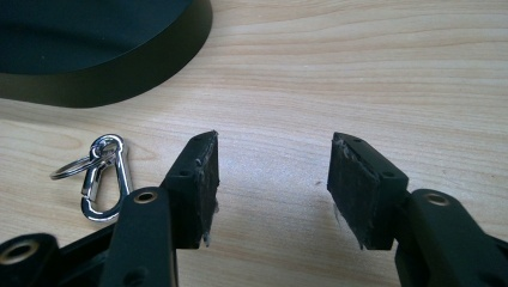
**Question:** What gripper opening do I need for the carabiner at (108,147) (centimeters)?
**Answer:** That'd be about 2.1cm.

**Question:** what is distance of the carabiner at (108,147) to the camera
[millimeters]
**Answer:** I'd estimate 144mm.

